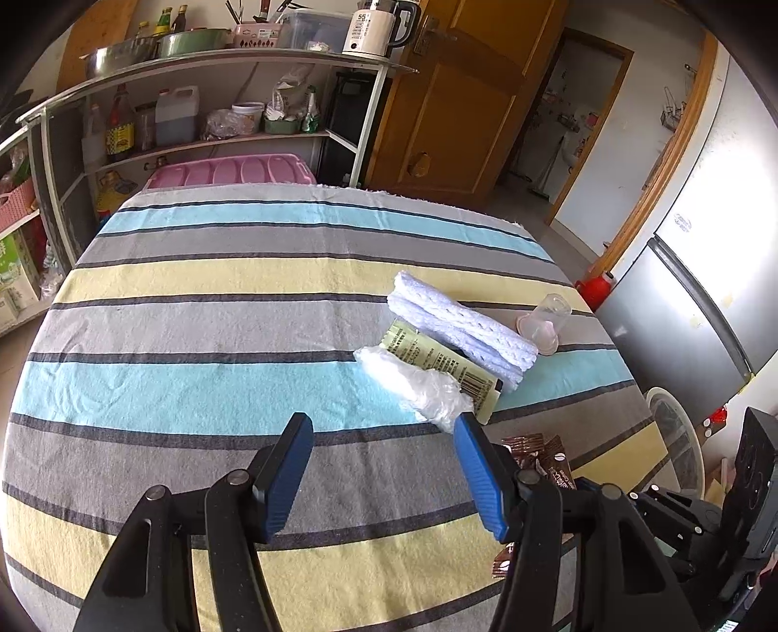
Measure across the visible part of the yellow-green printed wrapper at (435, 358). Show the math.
Actual size ≈ 8.2 cm
Opposite edges: (391, 325), (495, 404)
Apparent size = √((495 - 391)² + (404 - 325)²) = 131 px
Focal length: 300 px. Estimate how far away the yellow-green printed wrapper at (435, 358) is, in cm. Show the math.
Depth = focal length · actual size / apparent size = 300 · 8.2 / 131 = 18.8 cm
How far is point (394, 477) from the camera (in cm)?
14.2
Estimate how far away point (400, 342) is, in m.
0.182
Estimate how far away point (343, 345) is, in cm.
18.6
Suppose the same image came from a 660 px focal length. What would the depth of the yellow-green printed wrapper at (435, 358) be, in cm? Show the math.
Depth = focal length · actual size / apparent size = 660 · 8.2 / 131 = 41.3 cm
